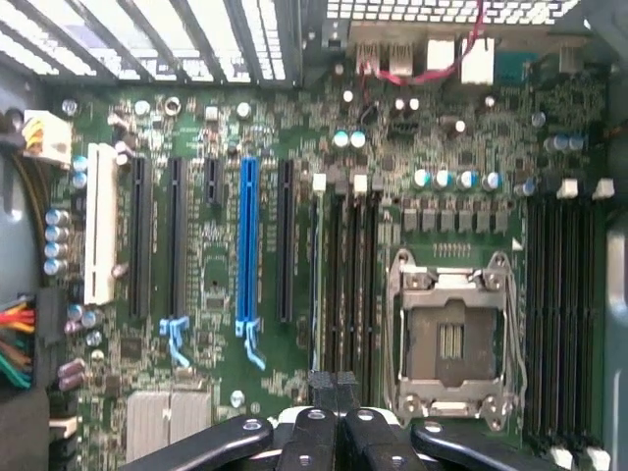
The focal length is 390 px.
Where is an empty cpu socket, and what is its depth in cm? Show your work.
Pixel: (450, 339)
Edge pixels: (454, 416), (460, 268)
Size in the image = √((460 - 454)² + (416 - 268)²) = 148 px
Real size ≈ 8.4 cm
Distance = focal length · real size / size in the image = 390 · 8.4 / 148 = 22.1 cm
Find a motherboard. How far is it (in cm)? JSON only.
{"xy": [211, 285], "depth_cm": 22.2}
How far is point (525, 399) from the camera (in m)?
0.220
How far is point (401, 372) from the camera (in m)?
0.219
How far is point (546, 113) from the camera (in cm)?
22.6
